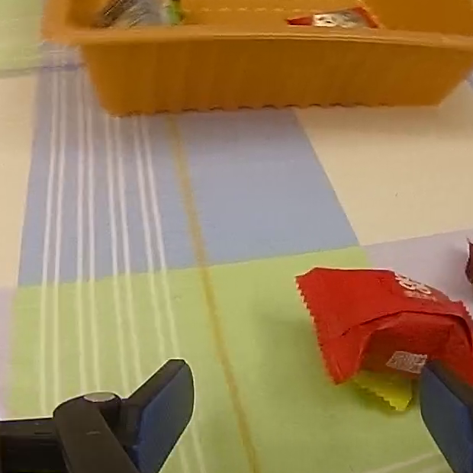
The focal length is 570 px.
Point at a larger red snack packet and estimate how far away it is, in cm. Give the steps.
Location: (376, 320)
Opposite edges: (397, 372), (401, 276)
Span in pixels = √((401 - 397)² + (372 - 276)²) = 96 px
Physical span ≈ 3.3 cm
Depth = focal length · physical span / span in pixels = 570 · 3.3 / 96 = 19.6 cm
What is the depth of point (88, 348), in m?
0.194
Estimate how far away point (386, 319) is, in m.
0.179
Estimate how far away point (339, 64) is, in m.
0.304
